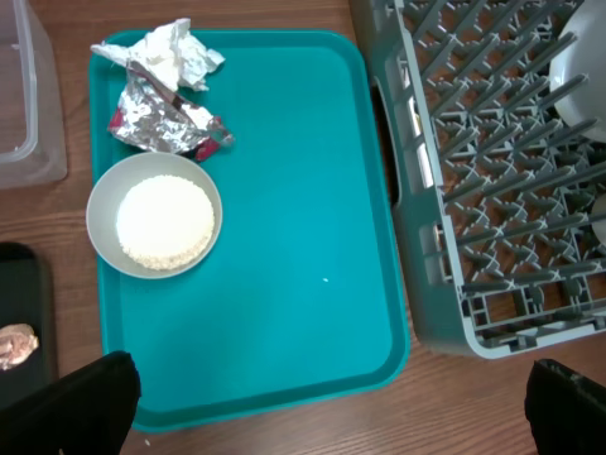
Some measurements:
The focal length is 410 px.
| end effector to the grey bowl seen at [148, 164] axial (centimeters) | 31.4 |
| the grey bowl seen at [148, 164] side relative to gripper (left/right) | left |
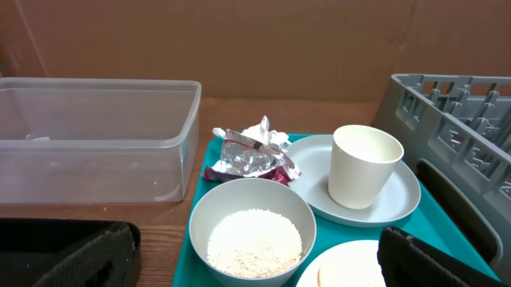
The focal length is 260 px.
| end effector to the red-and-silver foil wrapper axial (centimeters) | 22.8 |
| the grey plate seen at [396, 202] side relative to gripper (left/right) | right |
